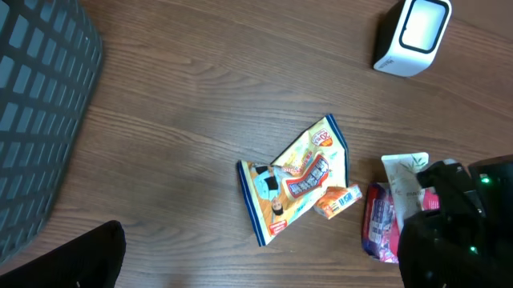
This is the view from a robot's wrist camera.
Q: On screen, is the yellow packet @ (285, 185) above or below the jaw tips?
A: Above.
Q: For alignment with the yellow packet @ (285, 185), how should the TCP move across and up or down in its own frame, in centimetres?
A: Right: 4.5cm, down: 17.2cm.
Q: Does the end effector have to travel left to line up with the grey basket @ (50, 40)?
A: Yes.
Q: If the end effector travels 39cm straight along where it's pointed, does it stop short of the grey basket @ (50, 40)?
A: No.
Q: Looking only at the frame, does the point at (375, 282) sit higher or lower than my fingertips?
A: Lower.
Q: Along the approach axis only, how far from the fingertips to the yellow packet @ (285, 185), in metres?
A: 0.278m.
